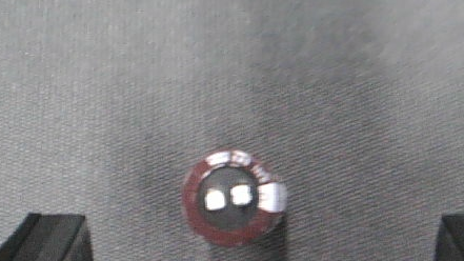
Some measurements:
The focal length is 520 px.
Q1. need width of the cylindrical capacitor
Report lengths in centimetres. Tell me briefly.
A1. Around 3.1 centimeters across.

